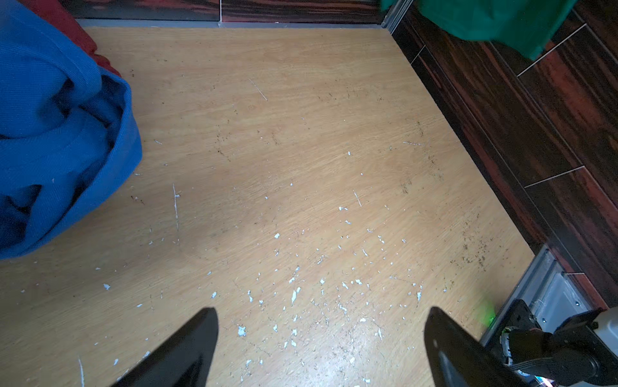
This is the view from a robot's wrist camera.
Give the lateral move that would center the gripper on the cloth at (69, 134). Use inches. Return JSON. Positive means right.
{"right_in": -8.3}

tcp to the cloth at (69, 134) along the approach axis, how far
Use inches. Return JSON.
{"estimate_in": 5.1}

in my own camera frame should I move up or down so I'm pointing straight at the cloth at (69, 134)
Return JSON.
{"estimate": "up"}

